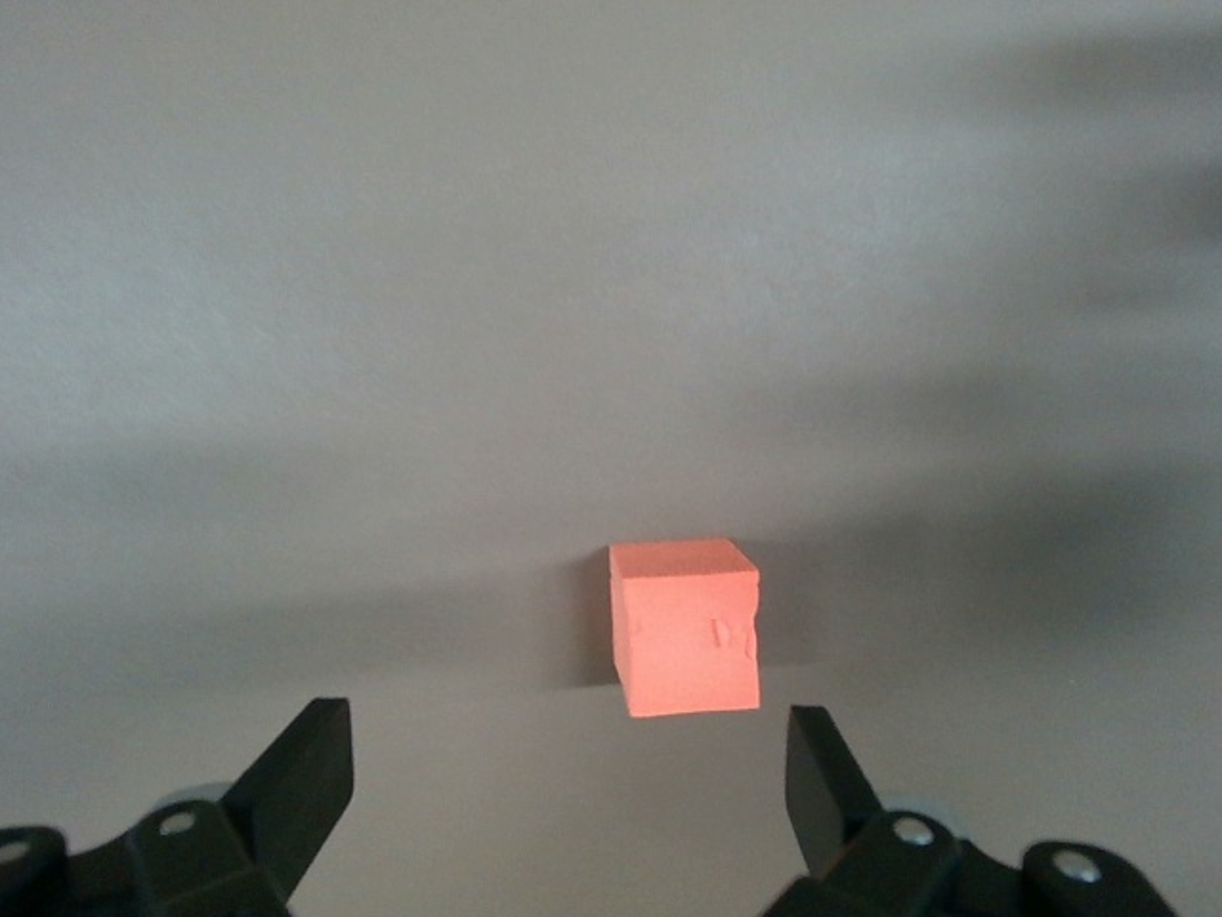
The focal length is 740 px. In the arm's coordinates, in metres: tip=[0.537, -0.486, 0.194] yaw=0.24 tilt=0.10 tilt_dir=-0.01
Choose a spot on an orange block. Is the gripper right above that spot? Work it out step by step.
Orange block: pixel (684, 597)
Spot straight below the gripper: (557, 548)
Error right in the image: about 0.051 m
Error up in the image: about -0.009 m
Image right, in the arm's axes = (cos(yaw), sin(yaw)) = (cos(0.24), sin(0.24)) = (0.971, 0.238)
Image up, in the arm's axes = (-sin(yaw), cos(yaw)) = (-0.238, 0.971)
Move = error right * image right + error up * image up = 0.051 * (0.971, 0.238) + (-0.009) * (-0.238, 0.971) = (0.052, 0.003) m
New position = tip + move = (0.537, -0.486) + (0.052, 0.003) = (0.589, -0.483) m
Length of the move = sqrt(0.052^2 + 0.003^2) = 0.052 m
Lined up (within 0.02 m)? 0.052 >= 0.02, so no
